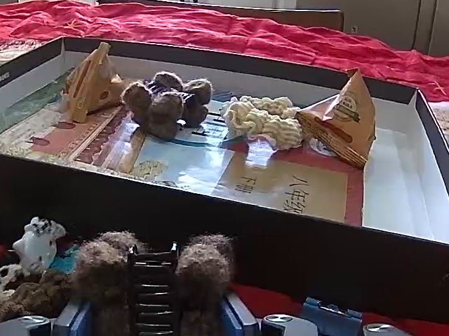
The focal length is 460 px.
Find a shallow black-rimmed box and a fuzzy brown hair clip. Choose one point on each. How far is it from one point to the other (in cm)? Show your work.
Shallow black-rimmed box: at (414, 256), depth ≈ 15.8 cm
Fuzzy brown hair clip: at (161, 101), depth ≈ 28.7 cm
Difference in the image plane ≈ 12.7 cm
Depth difference = 28.7 - 15.8 = 12.9 cm
Distance = √(difference in the image plane² + depth difference²) = √(12.7² + 12.9²) = 18.1 cm
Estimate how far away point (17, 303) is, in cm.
14.2
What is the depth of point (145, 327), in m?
0.131
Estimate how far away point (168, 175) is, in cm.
26.3
